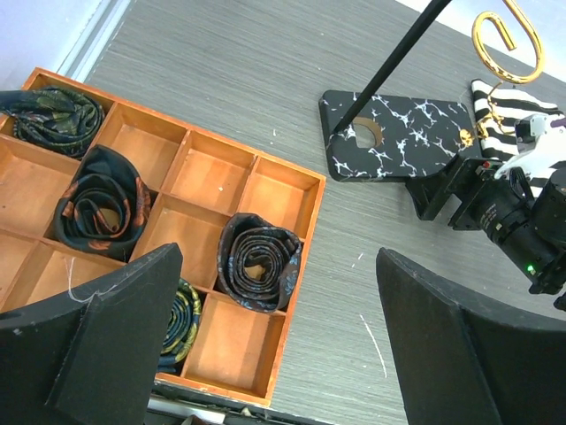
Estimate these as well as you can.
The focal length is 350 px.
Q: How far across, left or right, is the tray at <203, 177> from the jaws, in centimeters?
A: From here, 9.7 centimeters to the left.
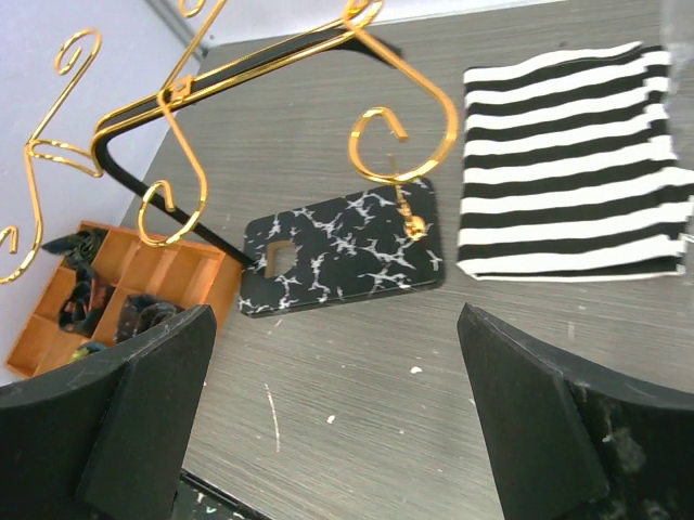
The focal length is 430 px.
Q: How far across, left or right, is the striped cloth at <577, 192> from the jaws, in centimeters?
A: From here, 24.6 centimeters to the right.
